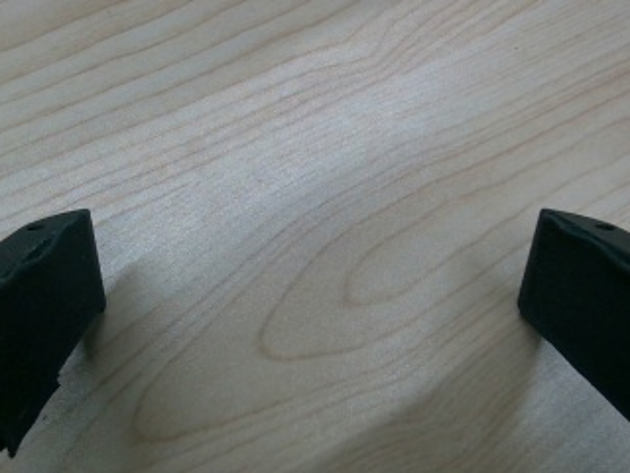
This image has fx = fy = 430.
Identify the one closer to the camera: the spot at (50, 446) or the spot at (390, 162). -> spot at (50, 446)
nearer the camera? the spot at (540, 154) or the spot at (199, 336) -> spot at (199, 336)
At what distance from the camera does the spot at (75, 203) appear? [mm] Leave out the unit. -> 103
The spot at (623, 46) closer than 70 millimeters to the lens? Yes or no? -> no
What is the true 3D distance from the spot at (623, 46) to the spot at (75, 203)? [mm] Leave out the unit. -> 169
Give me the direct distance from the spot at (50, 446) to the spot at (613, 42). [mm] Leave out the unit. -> 190
